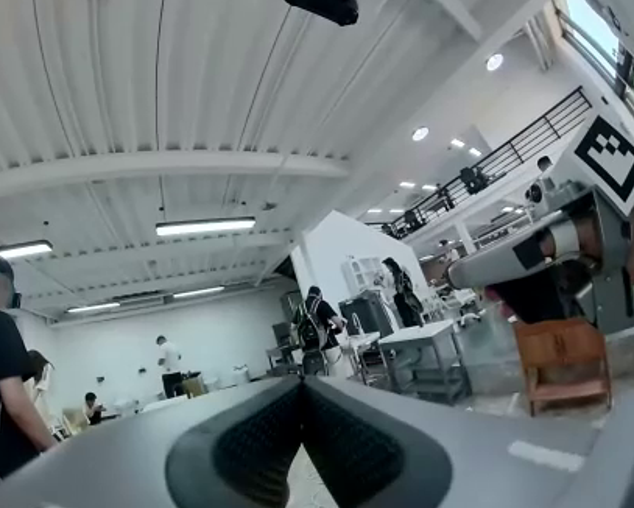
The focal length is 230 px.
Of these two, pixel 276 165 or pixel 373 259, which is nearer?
pixel 276 165

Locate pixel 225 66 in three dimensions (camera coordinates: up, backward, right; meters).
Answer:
(1.280, -1.276, -0.594)

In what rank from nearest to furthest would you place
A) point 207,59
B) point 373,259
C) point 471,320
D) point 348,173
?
point 207,59
point 348,173
point 471,320
point 373,259

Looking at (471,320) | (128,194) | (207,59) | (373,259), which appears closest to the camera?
(207,59)

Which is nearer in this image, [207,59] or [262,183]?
[207,59]

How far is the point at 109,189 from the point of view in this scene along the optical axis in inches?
69.21

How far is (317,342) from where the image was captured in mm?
2459

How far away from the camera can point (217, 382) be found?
167.06 inches

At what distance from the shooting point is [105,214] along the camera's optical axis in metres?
1.99

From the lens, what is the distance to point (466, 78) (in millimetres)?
1634

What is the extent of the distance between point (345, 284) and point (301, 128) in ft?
10.73

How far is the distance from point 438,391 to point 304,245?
9.298 feet

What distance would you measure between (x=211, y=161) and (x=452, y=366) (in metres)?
3.00

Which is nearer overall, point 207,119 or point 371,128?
point 207,119

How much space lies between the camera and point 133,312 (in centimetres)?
393.4

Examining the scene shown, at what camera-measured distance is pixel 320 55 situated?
1.43 meters

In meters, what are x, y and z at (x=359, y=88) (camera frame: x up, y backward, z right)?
(1.448, -1.815, 0.384)

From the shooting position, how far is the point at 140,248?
290.0cm

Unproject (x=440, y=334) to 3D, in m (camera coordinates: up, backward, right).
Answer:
(-0.704, -1.914, 1.105)

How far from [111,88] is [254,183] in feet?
5.64

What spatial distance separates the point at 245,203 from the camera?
2928 millimetres

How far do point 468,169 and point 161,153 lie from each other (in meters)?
8.35

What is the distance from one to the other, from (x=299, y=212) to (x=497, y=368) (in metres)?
3.21
